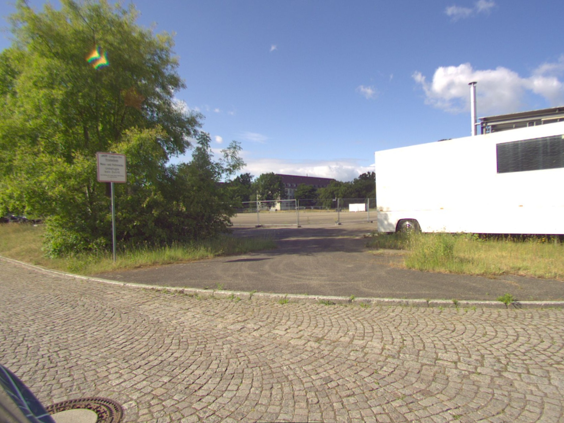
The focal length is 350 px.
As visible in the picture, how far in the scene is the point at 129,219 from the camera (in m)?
11.2

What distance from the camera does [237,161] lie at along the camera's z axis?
1381 centimetres

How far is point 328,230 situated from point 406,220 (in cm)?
987

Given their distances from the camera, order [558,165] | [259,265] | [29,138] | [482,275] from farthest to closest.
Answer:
[29,138] → [558,165] → [259,265] → [482,275]

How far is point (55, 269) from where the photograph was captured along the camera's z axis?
31.7 feet

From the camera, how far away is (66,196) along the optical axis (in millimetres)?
9992

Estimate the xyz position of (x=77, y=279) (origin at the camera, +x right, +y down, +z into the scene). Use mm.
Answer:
(-4760, 1535, 8365)

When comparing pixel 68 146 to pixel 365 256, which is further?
pixel 68 146

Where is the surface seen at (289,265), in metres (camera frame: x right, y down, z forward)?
(0.21, 1.37, 9.18)

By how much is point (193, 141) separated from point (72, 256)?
5519 mm

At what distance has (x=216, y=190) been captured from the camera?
46.7ft

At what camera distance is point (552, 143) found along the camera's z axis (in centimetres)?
1222

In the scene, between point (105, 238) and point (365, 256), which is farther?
point (105, 238)

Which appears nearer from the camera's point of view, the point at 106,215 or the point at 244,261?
the point at 244,261

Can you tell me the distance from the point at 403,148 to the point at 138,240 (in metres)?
10.1

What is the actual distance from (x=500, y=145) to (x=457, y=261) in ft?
19.4

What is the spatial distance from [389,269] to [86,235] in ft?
28.4

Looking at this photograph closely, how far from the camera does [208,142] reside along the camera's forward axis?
1304cm

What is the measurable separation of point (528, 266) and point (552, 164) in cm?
497

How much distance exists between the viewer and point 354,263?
9.23 meters

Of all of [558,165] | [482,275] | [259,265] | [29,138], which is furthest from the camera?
[29,138]

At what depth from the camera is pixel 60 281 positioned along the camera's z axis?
839cm

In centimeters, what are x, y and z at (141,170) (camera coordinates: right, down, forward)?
(-451, -129, 1142)
